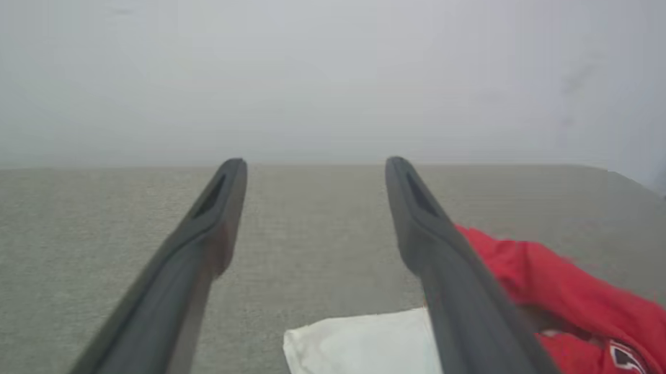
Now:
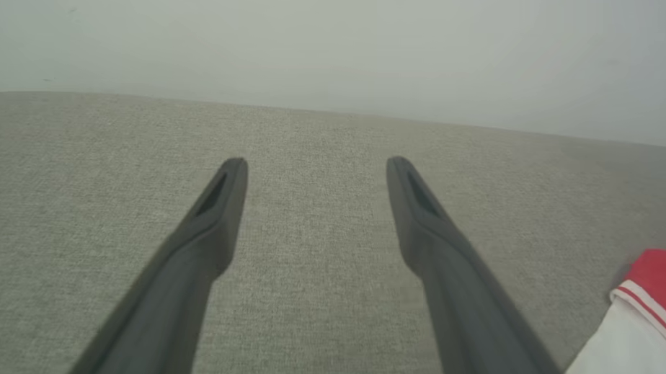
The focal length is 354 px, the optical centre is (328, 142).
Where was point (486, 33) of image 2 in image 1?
[385, 81]
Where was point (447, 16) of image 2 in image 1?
[348, 68]
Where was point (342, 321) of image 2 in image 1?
out of view
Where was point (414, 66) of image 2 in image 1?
[326, 114]
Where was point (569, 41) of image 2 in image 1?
[457, 81]
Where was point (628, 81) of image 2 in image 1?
[514, 110]
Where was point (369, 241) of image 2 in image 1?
[260, 295]
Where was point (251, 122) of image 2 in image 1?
[161, 188]
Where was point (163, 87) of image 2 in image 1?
[80, 153]
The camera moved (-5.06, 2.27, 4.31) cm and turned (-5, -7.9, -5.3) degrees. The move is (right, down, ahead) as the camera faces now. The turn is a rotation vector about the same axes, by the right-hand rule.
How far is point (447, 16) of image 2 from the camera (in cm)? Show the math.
In image 1: (348, 68)
Lens distortion: small
Corrected for the turn = (348, 68) rotated by (5, 7.9, 5.3) degrees = (407, 38)
Parallax in x = 407 - 447 = -40 px
Pixels from centre = 407 - 328 = 79 px
Depth = (focal length × move right - pixels from centre × move ahead) / parallax = (354 × (-5.06) - 79 × 4.31) / (-40) = (-1791.24 - 340.49) / (-40) = -2131.73 / (-40) = 53.3 cm
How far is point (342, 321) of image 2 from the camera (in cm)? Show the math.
In image 1: out of view, so can't triangulate
Estimated depth ≈ 18.9 cm
